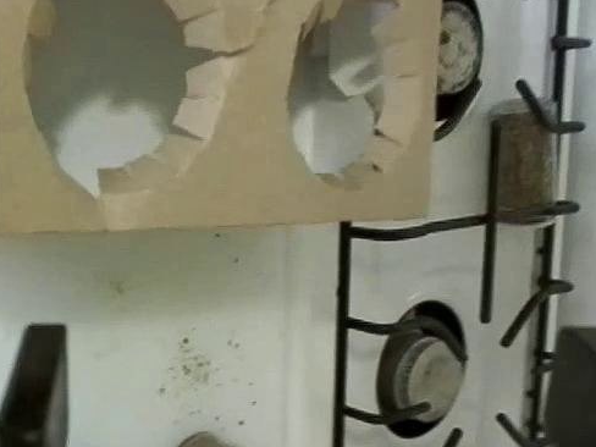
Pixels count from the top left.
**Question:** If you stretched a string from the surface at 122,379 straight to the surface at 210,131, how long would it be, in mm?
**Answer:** 135mm

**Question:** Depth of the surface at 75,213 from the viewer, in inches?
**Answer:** 11.0in

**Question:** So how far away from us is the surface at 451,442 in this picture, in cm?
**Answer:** 64.0cm

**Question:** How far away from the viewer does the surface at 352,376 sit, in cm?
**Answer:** 57.7cm

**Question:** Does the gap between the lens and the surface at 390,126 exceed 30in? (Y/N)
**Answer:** N

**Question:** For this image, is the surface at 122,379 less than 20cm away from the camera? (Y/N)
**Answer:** N

